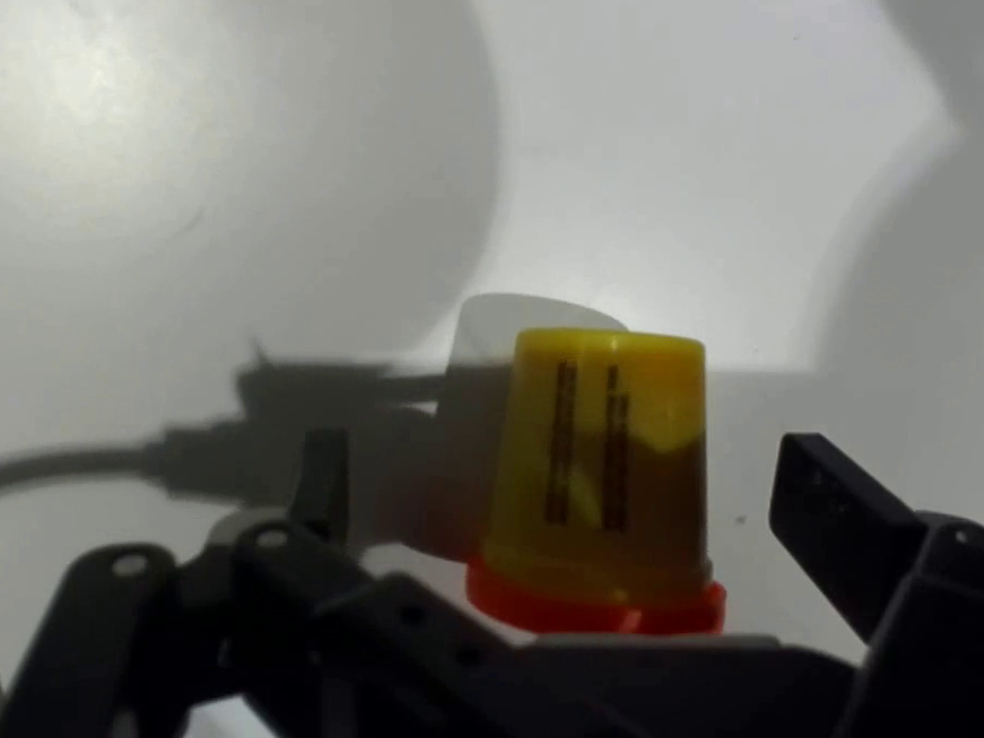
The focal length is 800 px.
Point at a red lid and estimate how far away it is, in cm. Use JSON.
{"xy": [537, 614], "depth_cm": 14.4}
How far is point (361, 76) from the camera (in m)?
0.170
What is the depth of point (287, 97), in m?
0.169
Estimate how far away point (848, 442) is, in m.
0.197
